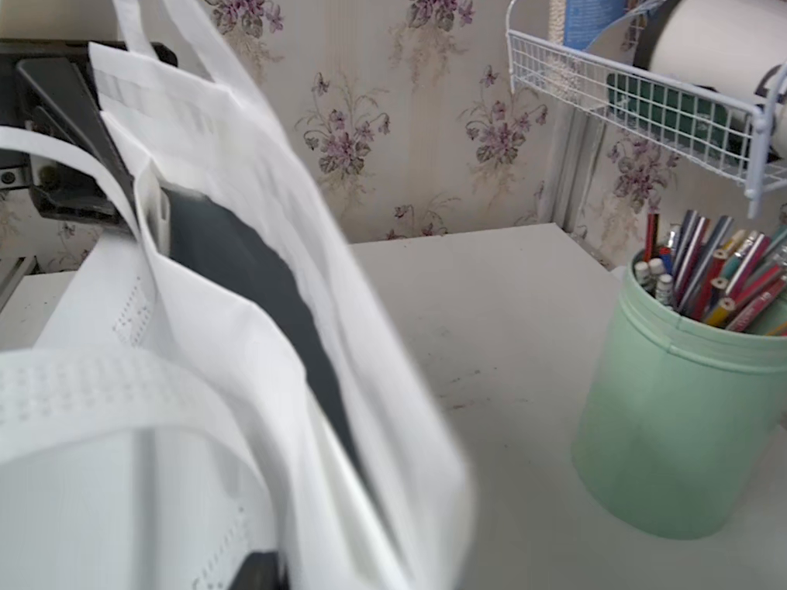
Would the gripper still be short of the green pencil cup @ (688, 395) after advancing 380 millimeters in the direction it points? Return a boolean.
false
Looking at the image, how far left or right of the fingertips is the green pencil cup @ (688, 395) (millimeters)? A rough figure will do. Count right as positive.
201
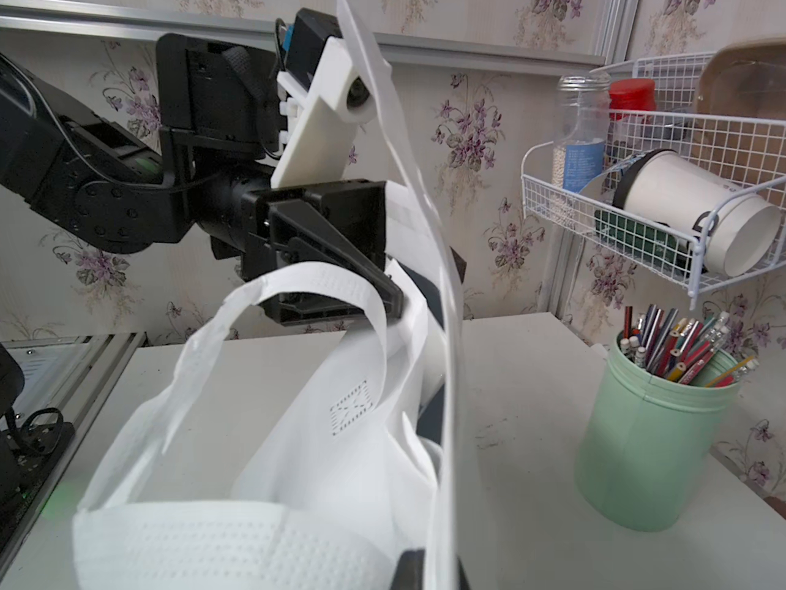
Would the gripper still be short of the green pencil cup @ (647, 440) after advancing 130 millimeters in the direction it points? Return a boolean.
true
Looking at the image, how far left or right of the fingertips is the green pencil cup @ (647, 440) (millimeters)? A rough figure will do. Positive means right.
194
